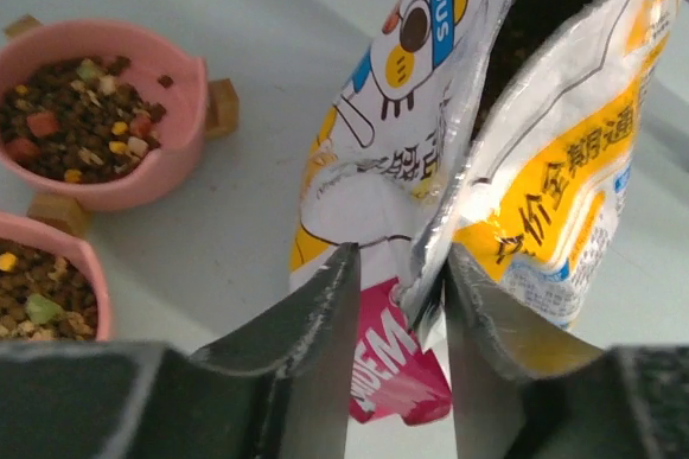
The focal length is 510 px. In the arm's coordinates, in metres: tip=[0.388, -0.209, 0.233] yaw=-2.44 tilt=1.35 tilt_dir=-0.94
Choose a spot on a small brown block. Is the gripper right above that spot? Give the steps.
Small brown block: at (57, 209)
Spot straight below the gripper: (402, 254)
Error right in the picture ≈ -0.157 m
Error up in the picture ≈ 0.071 m
Picture right, in the arm's axes = (cos(yaw), sin(yaw)) = (cos(-2.44), sin(-2.44)) = (-0.764, -0.645)
Picture up, in the arm's axes = (-sin(yaw), cos(yaw)) = (0.645, -0.764)
Move = error right × picture right + error up × picture up = -0.157 × (-0.764, -0.645) + 0.071 × (0.645, -0.764) = (0.166, 0.047) m
New position = tip + move = (0.388, -0.209) + (0.166, 0.047) = (0.554, -0.162) m
Distance to move = √(0.166² + 0.047²) = 0.173 m
Lined up (within 0.02 m)? 0.173 ≥ 0.02, so no
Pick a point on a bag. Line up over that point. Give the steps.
Bag: at (546, 201)
Spot straight below the gripper: (402, 254)
Error right in the picture ≈ 0.043 m
Error up in the picture ≈ 0.017 m
Picture right, in the arm's axes = (cos(yaw), sin(yaw)) = (cos(-2.44), sin(-2.44)) = (-0.764, -0.645)
Picture up, in the arm's axes = (-sin(yaw), cos(yaw)) = (0.645, -0.764)
Move = error right × picture right + error up × picture up = 0.043 × (-0.764, -0.645) + 0.017 × (0.645, -0.764) = (-0.022, -0.041) m
New position = tip + move = (0.388, -0.209) + (-0.022, -0.041) = (0.366, -0.250) m
Distance to move = √((-0.022)² + (-0.041)²) = 0.047 m
Lined up before moving (within 0.02 m)? 0.047 ≥ 0.02, so no
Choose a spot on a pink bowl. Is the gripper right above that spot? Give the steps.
Pink bowl: at (84, 37)
Spot straight below the gripper: (402, 254)
Error right in the picture ≈ -0.174 m
Error up in the picture ≈ 0.197 m
Picture right, in the arm's axes = (cos(yaw), sin(yaw)) = (cos(-2.44), sin(-2.44)) = (-0.764, -0.645)
Picture up, in the arm's axes = (-sin(yaw), cos(yaw)) = (0.645, -0.764)
Move = error right × picture right + error up × picture up = -0.174 × (-0.764, -0.645) + 0.197 × (0.645, -0.764) = (0.260, -0.038) m
New position = tip + move = (0.388, -0.209) + (0.260, -0.038) = (0.648, -0.247) m
Distance to move = √(0.260² + (-0.038)²) = 0.263 m
Lined up (within 0.02 m)? 0.263 ≥ 0.02, so no
